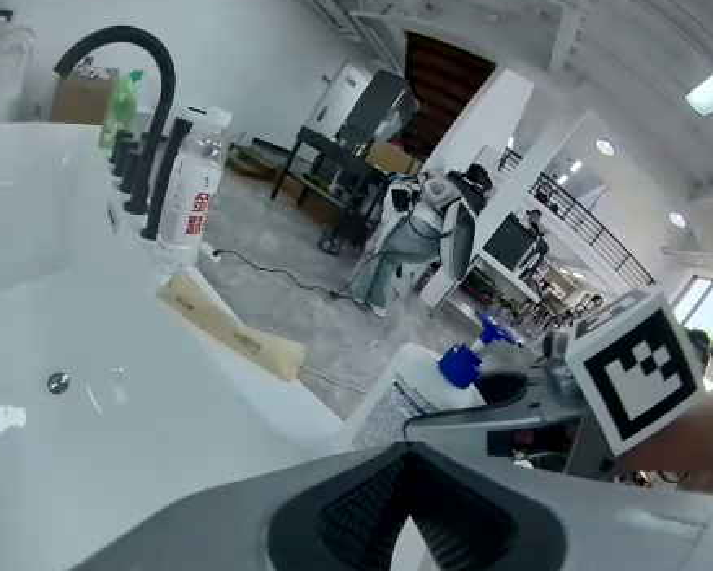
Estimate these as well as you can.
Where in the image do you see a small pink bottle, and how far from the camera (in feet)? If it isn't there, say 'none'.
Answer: none
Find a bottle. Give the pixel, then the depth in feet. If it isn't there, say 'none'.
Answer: <394, 394>, 0.6 feet
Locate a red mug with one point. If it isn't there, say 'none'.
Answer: none
